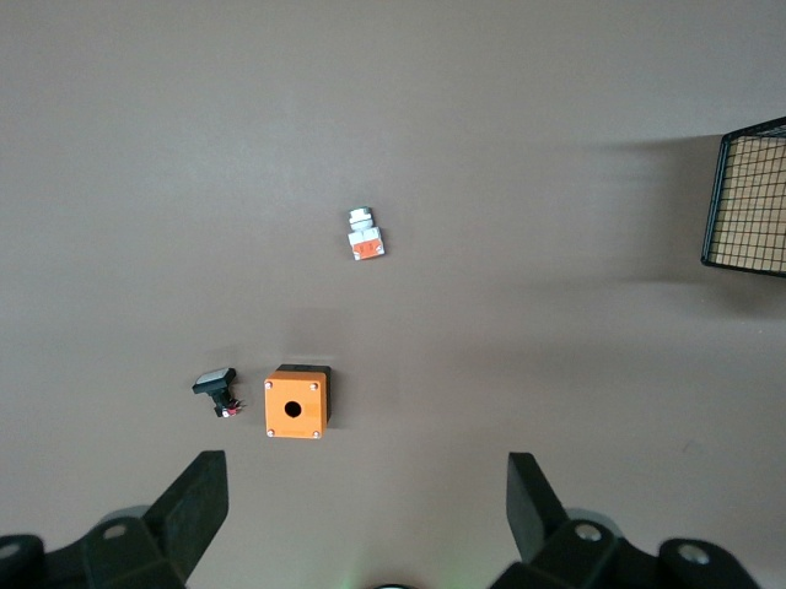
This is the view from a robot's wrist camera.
The straight-line distance between the gripper tips and the orange box @ 299,387 is 0.443 m.
